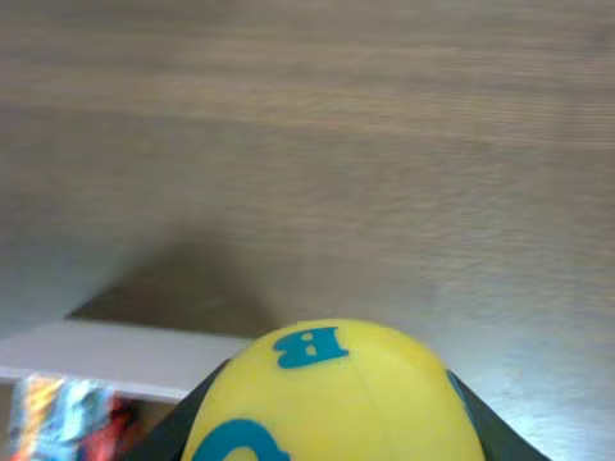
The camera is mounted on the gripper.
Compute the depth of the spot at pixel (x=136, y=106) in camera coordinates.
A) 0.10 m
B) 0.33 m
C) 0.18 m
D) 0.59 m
B) 0.33 m
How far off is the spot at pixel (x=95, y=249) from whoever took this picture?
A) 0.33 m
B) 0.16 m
A) 0.33 m
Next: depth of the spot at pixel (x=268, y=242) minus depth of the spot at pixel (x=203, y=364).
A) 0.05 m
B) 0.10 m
A) 0.05 m
